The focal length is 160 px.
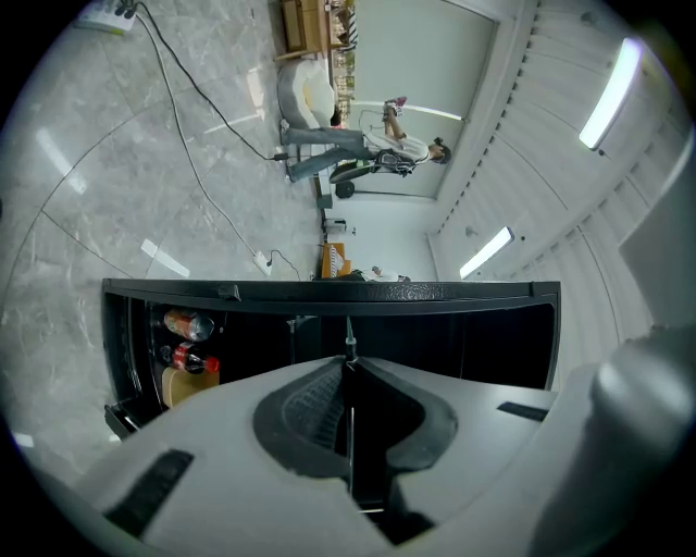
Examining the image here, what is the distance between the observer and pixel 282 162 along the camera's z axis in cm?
138.2

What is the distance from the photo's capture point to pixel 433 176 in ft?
9.036

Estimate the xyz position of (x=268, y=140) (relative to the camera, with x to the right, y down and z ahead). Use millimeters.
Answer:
(-655, -1128, 1044)

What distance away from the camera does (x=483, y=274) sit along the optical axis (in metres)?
2.196

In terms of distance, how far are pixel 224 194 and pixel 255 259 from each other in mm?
480

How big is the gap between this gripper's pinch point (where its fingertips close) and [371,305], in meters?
0.054

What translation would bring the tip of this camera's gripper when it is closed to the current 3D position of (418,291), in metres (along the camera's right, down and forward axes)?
(0.063, -0.040, 0.048)

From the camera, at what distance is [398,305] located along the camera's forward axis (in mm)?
154

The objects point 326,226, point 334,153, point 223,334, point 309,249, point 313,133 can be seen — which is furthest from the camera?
point 326,226

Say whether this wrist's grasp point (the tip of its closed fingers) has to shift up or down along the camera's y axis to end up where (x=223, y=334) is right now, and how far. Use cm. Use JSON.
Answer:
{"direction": "down", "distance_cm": 12.0}

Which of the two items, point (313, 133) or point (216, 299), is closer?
point (216, 299)

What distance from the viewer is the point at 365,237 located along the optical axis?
3.899 m

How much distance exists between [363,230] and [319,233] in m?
1.173

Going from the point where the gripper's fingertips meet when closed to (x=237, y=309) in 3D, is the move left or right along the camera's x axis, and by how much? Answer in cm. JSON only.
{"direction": "left", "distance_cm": 12.5}

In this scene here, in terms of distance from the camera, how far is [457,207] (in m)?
2.879

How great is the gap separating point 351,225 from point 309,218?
1.528m

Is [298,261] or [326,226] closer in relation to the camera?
[298,261]

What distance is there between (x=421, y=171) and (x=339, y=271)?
254.9 cm

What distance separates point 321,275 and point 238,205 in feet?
7.286

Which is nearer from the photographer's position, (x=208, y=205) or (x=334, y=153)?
(x=208, y=205)

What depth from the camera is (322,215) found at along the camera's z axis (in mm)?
3588

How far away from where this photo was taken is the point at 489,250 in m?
1.730

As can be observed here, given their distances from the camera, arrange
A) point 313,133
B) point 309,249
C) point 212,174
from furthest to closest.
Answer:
point 309,249 → point 313,133 → point 212,174

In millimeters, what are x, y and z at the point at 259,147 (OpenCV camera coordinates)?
(-658, -974, 949)

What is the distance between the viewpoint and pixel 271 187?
4.047 ft

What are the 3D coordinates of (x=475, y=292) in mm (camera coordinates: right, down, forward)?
(143, 16, 156)

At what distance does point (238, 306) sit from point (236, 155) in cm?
109.5
